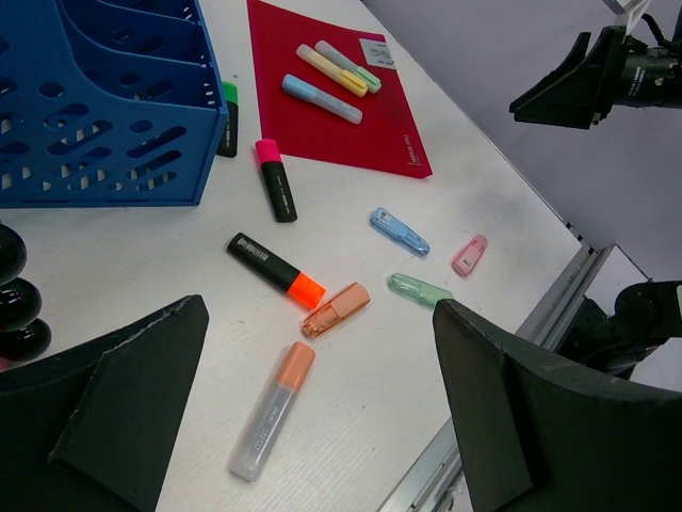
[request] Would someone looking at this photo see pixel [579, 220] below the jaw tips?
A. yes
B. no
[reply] B. no
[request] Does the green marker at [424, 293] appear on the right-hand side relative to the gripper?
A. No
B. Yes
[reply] B. Yes
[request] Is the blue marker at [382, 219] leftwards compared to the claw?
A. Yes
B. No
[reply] B. No
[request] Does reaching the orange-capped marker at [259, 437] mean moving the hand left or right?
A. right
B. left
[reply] B. left
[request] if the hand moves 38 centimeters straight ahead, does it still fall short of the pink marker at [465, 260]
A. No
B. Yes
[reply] A. No
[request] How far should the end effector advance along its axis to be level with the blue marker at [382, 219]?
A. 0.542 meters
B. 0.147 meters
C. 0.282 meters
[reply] C. 0.282 meters
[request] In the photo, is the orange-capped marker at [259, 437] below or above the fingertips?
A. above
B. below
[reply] B. below
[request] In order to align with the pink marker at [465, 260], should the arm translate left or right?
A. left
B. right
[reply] B. right
